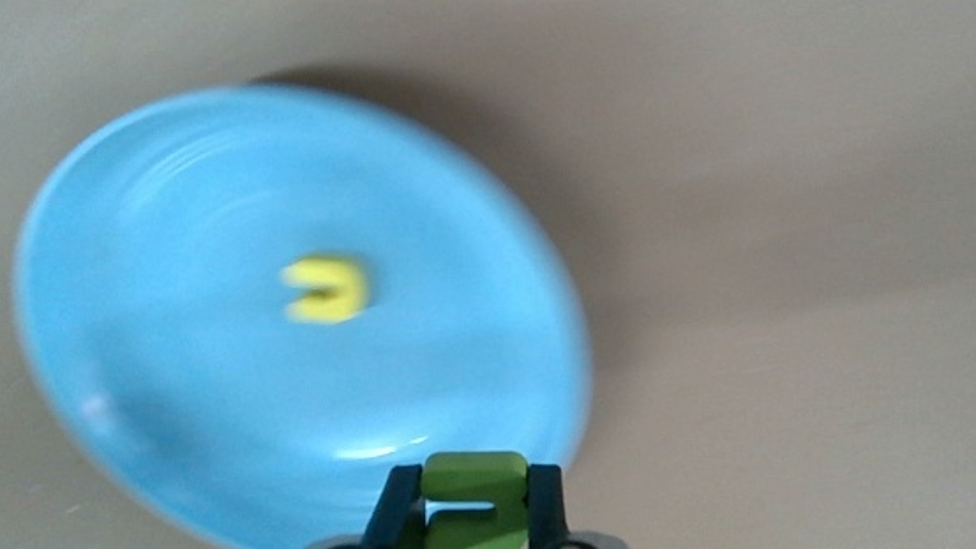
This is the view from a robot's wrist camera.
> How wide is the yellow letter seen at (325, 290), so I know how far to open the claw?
27 mm.
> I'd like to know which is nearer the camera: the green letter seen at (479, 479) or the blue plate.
The green letter.
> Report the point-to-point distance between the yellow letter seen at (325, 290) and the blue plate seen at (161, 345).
73 mm.
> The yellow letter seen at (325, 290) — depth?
243 mm.
